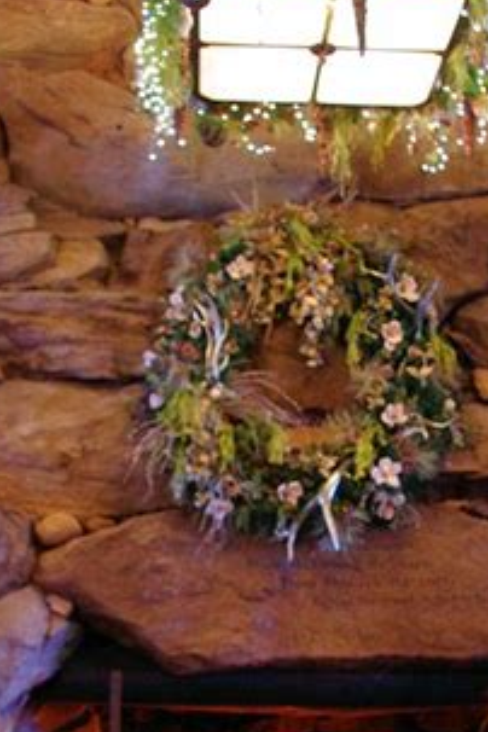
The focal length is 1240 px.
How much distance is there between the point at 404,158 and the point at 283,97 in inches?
36.4

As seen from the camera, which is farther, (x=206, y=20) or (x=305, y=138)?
(x=305, y=138)

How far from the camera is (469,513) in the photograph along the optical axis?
13.7 feet

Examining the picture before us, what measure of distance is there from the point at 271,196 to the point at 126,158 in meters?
0.52

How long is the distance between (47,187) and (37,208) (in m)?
0.08

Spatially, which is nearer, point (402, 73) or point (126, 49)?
point (402, 73)

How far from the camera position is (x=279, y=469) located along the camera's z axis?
3914 mm

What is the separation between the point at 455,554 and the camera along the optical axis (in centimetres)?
404

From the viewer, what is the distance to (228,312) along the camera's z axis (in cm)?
406

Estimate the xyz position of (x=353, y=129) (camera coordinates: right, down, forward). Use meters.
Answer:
(0.35, -0.74, 4.10)

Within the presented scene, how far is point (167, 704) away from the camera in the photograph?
4058 millimetres

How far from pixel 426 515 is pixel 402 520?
110 mm

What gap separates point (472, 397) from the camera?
14.2 ft

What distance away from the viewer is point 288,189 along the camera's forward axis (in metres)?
4.45

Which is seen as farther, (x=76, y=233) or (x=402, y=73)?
(x=76, y=233)

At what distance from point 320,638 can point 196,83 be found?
171cm

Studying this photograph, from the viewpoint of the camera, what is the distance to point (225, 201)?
4.46 meters

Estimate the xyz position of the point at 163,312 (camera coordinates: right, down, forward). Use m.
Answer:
(-0.27, -0.17, 4.26)

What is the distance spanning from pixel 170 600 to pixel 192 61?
1.61 m

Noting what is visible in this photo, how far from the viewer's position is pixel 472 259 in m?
4.44

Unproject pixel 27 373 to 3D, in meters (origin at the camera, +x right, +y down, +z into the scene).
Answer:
(-0.73, 0.03, 4.27)
